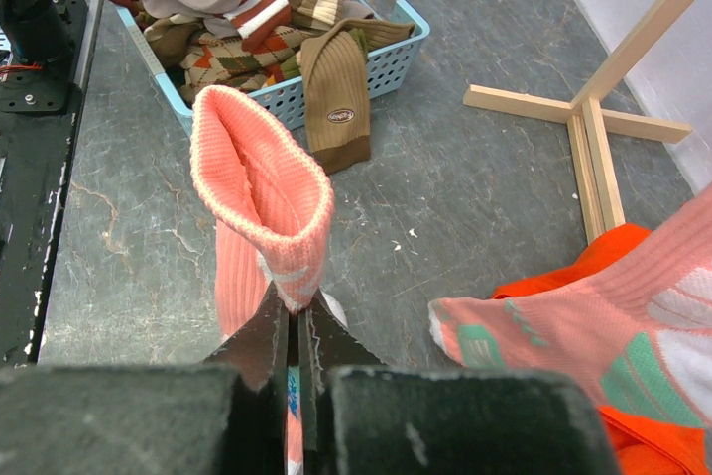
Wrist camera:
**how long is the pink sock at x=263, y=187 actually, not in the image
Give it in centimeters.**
6.5

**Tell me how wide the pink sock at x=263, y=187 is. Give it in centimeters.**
3.0

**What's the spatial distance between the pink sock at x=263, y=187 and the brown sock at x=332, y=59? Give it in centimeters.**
32.3

